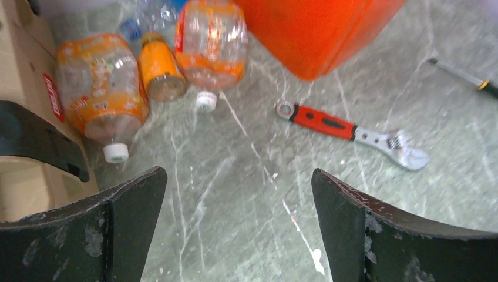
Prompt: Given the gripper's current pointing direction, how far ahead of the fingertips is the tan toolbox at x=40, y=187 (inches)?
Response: 0.4 in.

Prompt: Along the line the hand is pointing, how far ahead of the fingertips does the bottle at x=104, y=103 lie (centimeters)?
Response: 17.2 cm.

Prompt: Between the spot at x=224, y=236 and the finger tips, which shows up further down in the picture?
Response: The spot at x=224, y=236.

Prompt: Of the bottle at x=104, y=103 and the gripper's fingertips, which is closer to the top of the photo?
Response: The bottle at x=104, y=103.

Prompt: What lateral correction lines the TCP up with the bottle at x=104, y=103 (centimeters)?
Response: Left 18.9 cm.

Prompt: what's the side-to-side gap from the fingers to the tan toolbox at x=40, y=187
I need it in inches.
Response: Left 6.0 in.

